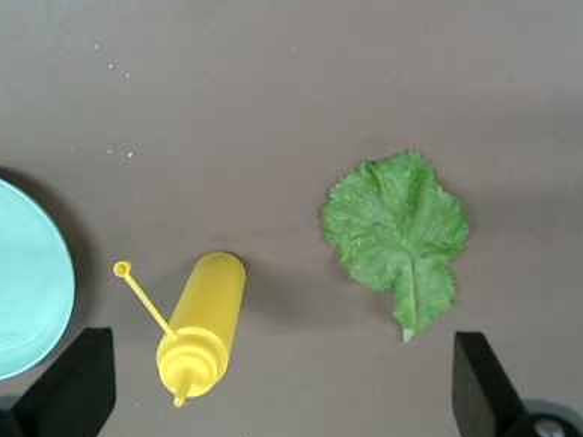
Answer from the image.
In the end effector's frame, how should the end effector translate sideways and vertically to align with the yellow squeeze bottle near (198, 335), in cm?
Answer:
Shift 7.3 centimetres left and 9.8 centimetres down.
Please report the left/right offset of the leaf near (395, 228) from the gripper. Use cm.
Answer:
Best guess: 7.2 centimetres right.
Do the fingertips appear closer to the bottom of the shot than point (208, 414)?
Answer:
No.
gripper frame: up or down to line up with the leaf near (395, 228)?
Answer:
Shift down.
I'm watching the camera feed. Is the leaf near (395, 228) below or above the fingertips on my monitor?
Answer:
In the picture, the leaf near (395, 228) is above the fingertips.
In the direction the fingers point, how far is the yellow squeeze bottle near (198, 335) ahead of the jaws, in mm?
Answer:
Still 211 millimetres.
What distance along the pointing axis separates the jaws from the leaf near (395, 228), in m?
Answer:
The leaf near (395, 228): 0.331 metres.
